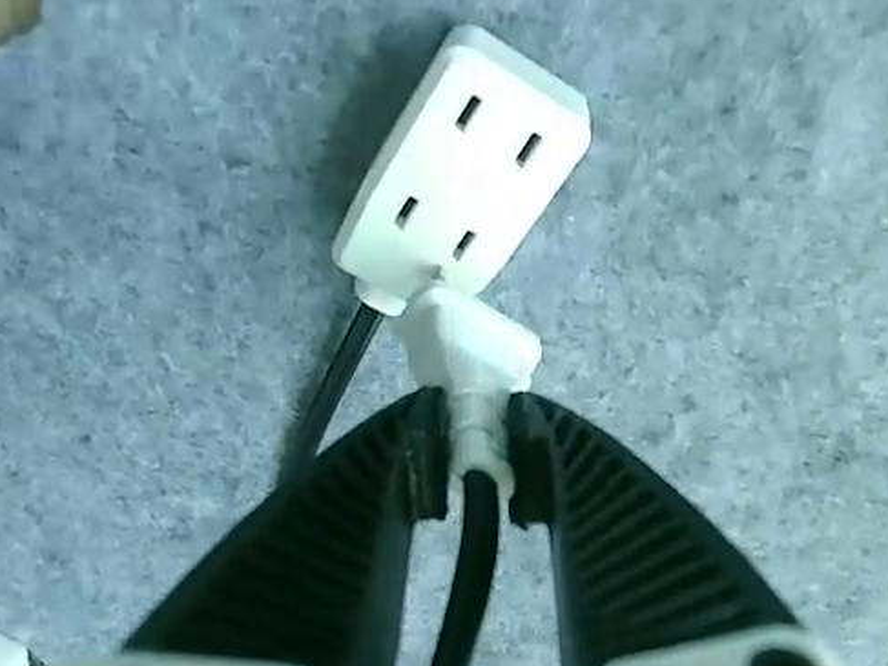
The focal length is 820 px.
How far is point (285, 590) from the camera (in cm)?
8.4
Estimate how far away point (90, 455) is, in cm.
18.7
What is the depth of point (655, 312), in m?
0.17
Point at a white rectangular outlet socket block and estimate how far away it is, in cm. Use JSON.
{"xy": [491, 134], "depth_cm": 13.7}
